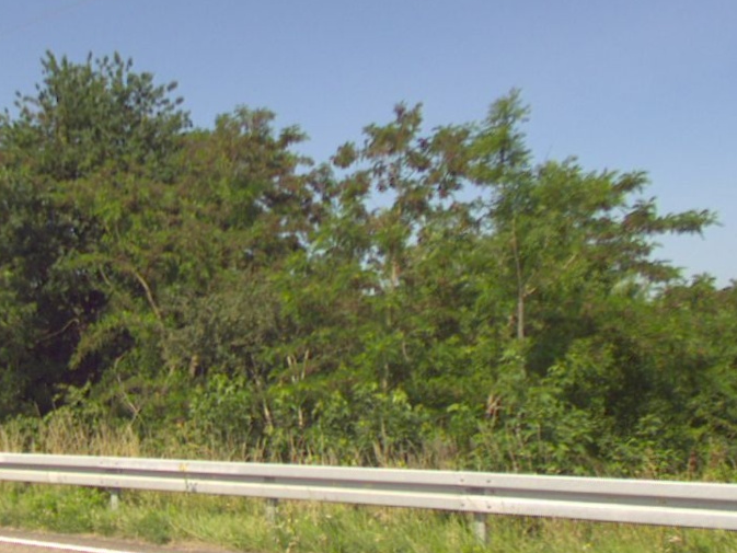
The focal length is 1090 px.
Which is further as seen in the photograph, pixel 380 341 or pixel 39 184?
pixel 39 184

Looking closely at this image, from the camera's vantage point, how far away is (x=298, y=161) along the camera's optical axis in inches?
1077

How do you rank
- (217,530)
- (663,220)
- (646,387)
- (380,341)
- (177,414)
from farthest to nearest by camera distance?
1. (177,414)
2. (646,387)
3. (663,220)
4. (380,341)
5. (217,530)

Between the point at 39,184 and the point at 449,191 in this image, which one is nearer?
the point at 449,191

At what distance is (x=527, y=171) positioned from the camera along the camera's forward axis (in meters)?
16.2

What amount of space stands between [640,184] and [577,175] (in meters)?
3.29

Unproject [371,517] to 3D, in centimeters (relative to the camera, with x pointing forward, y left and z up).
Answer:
(949, -3, -200)

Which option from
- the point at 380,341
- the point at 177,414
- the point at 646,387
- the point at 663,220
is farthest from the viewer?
the point at 177,414

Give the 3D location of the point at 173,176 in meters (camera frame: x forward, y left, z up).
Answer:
(28.11, 4.97, 2.54)

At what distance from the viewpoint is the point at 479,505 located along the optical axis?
29.1 feet

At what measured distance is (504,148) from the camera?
16185mm

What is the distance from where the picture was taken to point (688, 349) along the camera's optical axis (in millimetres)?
18031

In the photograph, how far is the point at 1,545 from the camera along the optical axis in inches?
392

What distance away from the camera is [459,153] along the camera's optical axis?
58.6 ft

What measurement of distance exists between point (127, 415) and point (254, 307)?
7480 mm

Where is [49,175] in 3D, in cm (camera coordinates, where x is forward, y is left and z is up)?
(2921, 860, 279)

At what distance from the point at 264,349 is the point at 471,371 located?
3924mm

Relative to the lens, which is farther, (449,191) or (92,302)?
(92,302)

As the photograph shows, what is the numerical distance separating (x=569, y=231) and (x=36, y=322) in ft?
54.2

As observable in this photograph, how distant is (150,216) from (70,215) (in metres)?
4.78

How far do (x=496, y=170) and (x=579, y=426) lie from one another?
185 inches

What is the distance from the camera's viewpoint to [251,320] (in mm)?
20092

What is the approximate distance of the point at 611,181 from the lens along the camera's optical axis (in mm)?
18669
